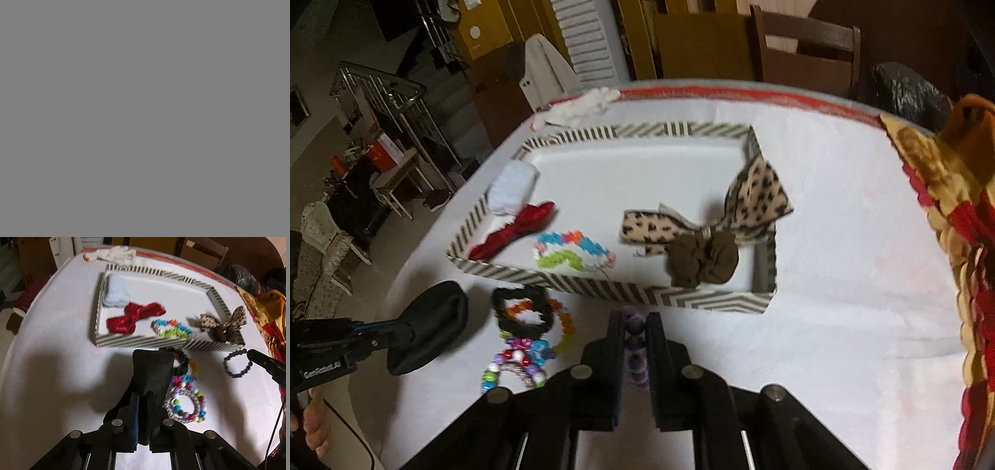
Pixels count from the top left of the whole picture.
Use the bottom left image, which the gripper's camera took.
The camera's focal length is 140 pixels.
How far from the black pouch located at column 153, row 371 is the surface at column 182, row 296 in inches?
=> 10.9 inches.
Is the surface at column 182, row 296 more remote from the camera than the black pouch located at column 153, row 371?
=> Yes.
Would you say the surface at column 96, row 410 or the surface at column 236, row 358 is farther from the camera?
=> The surface at column 236, row 358.
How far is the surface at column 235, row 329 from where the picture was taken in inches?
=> 11.1 inches.
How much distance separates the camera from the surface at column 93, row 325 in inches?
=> 9.1 inches.
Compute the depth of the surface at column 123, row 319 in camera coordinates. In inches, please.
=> 8.9 inches.
